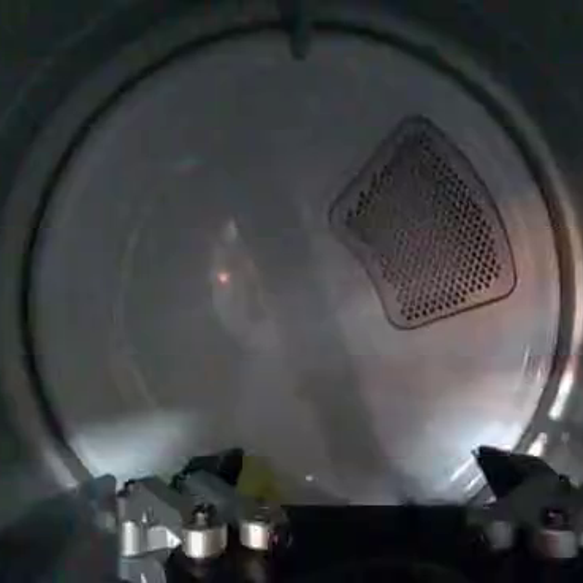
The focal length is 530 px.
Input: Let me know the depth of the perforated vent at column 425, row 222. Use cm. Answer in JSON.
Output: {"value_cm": 62.8}
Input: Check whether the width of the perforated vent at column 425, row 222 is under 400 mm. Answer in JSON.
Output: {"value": true}
